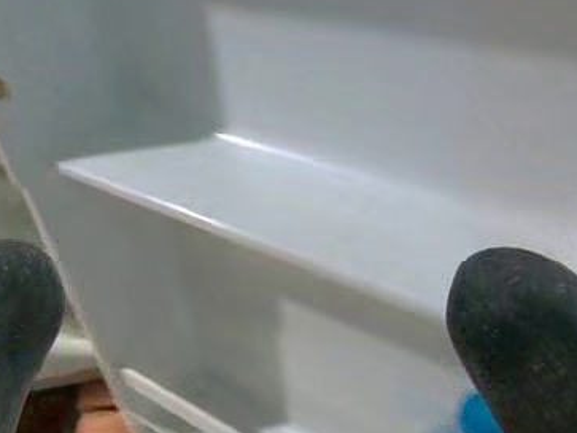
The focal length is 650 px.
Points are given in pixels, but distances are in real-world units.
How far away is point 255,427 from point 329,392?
0.308ft

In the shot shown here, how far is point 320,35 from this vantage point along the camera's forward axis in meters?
0.318

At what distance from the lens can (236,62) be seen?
1.168 ft

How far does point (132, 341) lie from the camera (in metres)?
0.534

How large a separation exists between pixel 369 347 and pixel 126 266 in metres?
0.192

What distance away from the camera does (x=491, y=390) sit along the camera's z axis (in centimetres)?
9.7

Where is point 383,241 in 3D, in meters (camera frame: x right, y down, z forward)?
(0.044, 0.012, 0.313)

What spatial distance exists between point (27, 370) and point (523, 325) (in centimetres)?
6.8

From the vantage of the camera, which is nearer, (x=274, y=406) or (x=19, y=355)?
(x=19, y=355)

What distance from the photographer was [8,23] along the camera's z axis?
0.352m

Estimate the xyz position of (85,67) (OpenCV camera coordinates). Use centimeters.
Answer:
(-12.9, -9.4, 39.9)

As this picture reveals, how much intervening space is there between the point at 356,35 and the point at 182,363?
38.7 centimetres

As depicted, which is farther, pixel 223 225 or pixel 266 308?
pixel 266 308

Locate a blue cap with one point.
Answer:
(479, 421)

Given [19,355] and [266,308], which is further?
[266,308]

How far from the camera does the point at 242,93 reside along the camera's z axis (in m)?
0.366

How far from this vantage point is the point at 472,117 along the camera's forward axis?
30.0 centimetres

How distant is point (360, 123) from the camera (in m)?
0.335
